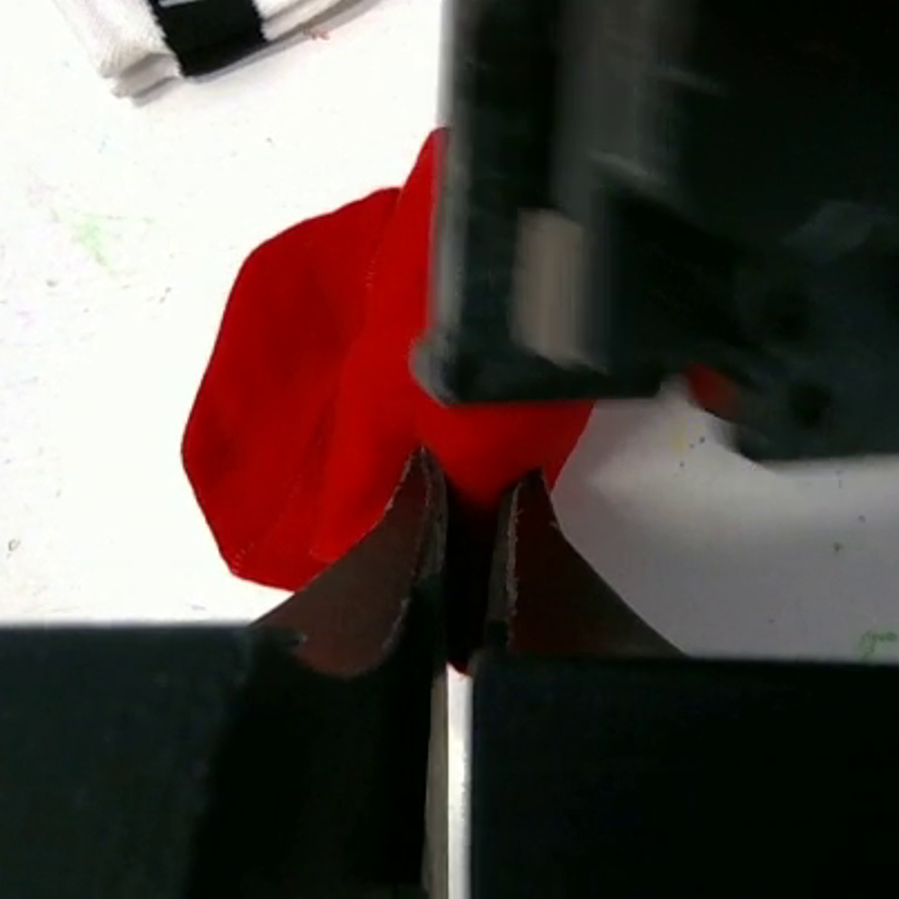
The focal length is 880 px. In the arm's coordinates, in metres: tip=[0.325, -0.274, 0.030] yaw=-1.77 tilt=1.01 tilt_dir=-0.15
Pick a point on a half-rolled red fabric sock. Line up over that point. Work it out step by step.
Half-rolled red fabric sock: pixel (311, 413)
Spot straight below the gripper: (502, 473)
Gap right in the picture ≈ -0.037 m
Gap up in the picture ≈ 0.011 m
Picture right, in the arm's axes = (cos(yaw), sin(yaw)) = (cos(-1.77), sin(-1.77)) = (-0.198, -0.980)
Picture up, in the arm's axes = (-sin(yaw), cos(yaw)) = (0.980, -0.198)
Move = gap right × picture right + gap up × picture up = -0.037 × (-0.198, -0.980) + 0.011 × (0.980, -0.198) = (0.018, 0.034) m
New position = tip + move = (0.325, -0.274) + (0.018, 0.034) = (0.343, -0.240) m
Length of the move = √(0.018² + 0.034²) = 0.038 m
Lined up before the move (within 0.02 m)? 0.038 ≥ 0.02, so no
